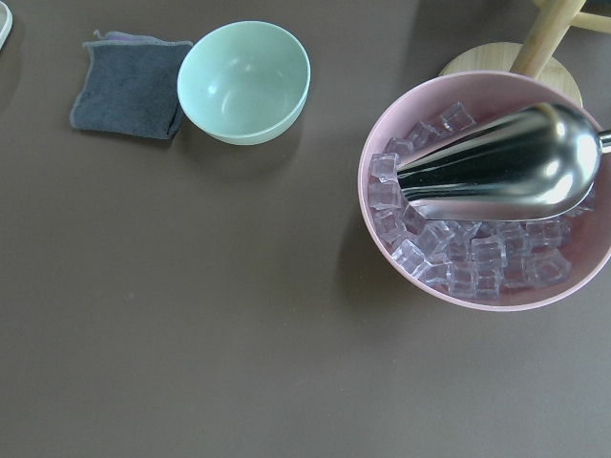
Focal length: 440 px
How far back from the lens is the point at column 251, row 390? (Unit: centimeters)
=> The point at column 251, row 390 sits about 40.5 cm away.
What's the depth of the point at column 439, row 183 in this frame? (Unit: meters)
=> I'd estimate 0.349 m.
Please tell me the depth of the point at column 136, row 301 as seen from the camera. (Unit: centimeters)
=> The depth is 44.0 cm.
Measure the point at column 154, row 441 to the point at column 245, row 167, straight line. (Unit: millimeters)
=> I'd say 278 mm.
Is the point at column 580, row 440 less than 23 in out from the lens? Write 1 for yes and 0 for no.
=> 1
